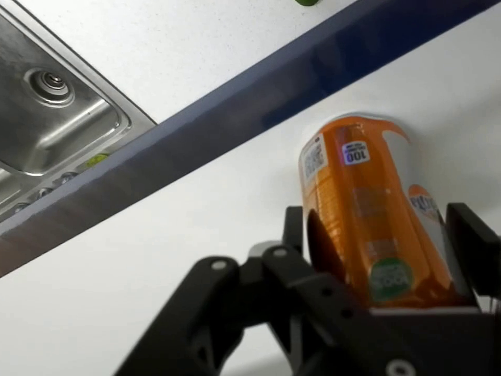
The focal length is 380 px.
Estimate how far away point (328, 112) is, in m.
0.177
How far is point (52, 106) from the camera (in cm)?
101.7
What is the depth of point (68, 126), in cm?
104.3
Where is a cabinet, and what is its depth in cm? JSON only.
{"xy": [176, 141], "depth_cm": 23.4}
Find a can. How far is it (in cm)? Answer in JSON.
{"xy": [357, 172], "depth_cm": 15.3}
